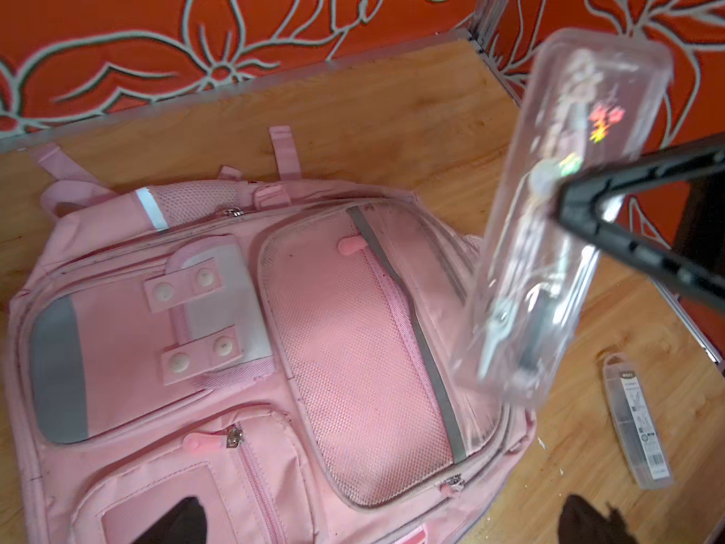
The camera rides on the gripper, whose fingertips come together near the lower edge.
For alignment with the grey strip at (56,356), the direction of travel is left.
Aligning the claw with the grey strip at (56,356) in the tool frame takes 24.2 centimetres left and 6.4 centimetres down.
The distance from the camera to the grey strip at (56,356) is 27.2 centimetres.
